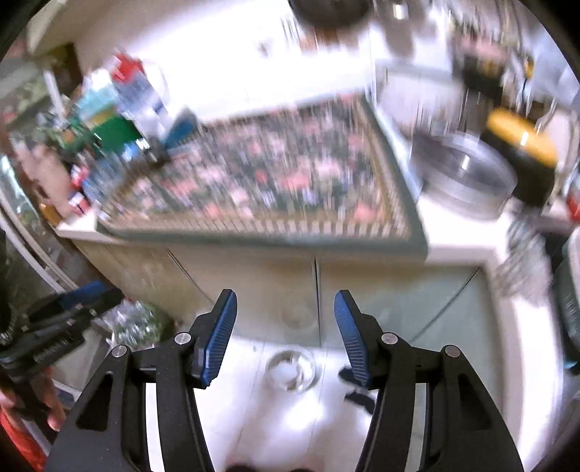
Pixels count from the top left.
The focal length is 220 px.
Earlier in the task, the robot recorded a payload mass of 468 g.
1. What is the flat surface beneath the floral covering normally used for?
Preparing food and holding kitchen items
2. how far is it the spot at [357, 394] to the floral mat at [261, 181]
Measure in cm.
83.5 cm
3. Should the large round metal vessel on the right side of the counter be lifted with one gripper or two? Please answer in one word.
Two
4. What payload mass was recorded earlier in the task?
The recorded payload mass was 468 g.
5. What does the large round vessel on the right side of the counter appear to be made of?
It appears to be made of shiny, silver-coloured metal.
